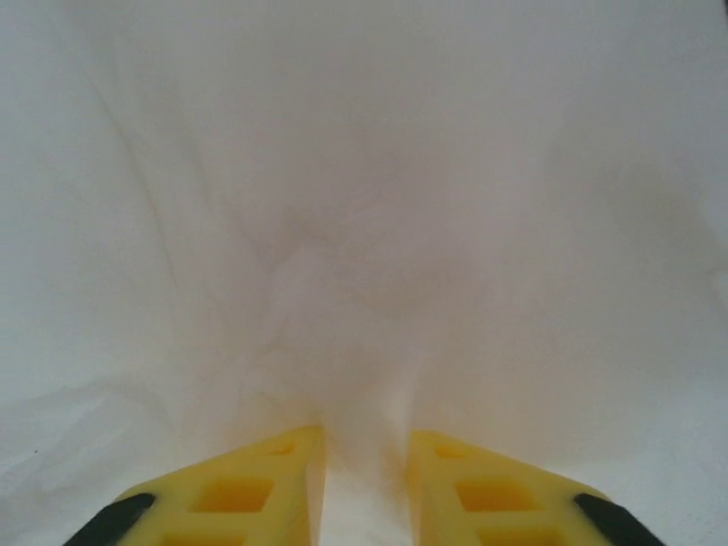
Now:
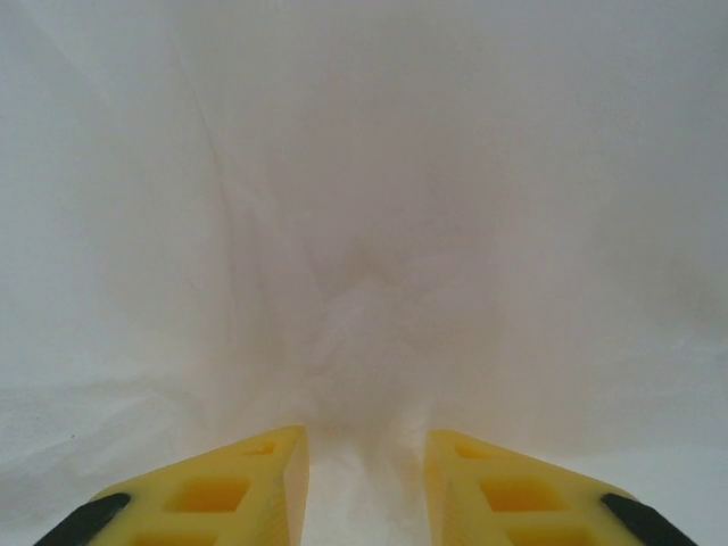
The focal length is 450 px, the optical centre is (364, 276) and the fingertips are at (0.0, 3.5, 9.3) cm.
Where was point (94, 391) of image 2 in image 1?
[48, 402]
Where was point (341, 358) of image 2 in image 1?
[293, 333]
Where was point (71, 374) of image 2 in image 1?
[19, 387]
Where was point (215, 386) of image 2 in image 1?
[170, 380]
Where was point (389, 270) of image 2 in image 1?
[327, 230]
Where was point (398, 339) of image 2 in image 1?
[349, 303]
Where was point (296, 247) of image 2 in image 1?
[226, 221]
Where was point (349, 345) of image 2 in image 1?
[299, 317]
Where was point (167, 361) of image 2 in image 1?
[117, 360]
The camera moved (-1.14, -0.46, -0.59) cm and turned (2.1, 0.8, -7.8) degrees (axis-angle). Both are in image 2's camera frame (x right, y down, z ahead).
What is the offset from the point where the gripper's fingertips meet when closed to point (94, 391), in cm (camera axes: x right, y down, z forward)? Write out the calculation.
Same point in image 1: (48, 402)
Lens distortion: small
Corrected for the turn = (48, 402) rotated by (-2.1, -0.8, 7.8) degrees = (20, 376)
Disparity in x = 20 - 94 = -74 px
Pixels from centre = 20 - 364 = -344 px
Depth = (focal length * move right - pixels from centre * move ahead) / disparity = (450 * (-1.14) - (-344) * (-0.59)) / (-74) = (-513 - 202.96) / (-74) = -715.96 / (-74) = 9.7 cm
Right of the camera = (x - centre x) * depth / focal length = (94 - 364) * 9.7 / 450 = -5.8 cm
Down from the camera = (y - centre y) * depth / focal length = (391 - 276) * 9.7 / 450 = 2.5 cm
Offset = (right, down, depth) - fingertips = (-5.8, 2.5, 9.7) - (0.0, 3.5, 9.3) = (-5.8, -1.0, 0.4) cm
Between the fingers? no
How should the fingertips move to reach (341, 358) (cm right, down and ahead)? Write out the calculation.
Same point in image 1: (293, 333)
Lens distortion: small
Corrected for the turn = (293, 333) rotated by (-2.1, -0.8, 7.8) degrees = (278, 339)
Disparity in x = 278 - 341 = -63 px
Pixels from centre = 278 - 364 = -86 px
Depth = (focal length * move right - pixels from centre * move ahead) / disparity = (450 * (-1.14) - (-86) * (-0.59)) / (-63) = (-513 - 50.74) / (-63) = -563.74 / (-63) = 8.9 cm
Right of the camera = (x - centre x) * depth / focal length = (341 - 364) * 8.9 / 450 = -0.5 cm
Down from the camera = (y - centre y) * depth / focal length = (358 - 276) * 8.9 / 450 = 1.6 cm
Offset = (right, down, depth) - fingertips = (-0.5, 1.6, 8.9) - (0.0, 3.5, 9.3) = (-0.5, -1.9, -0.4) cm
Between the fingers? no
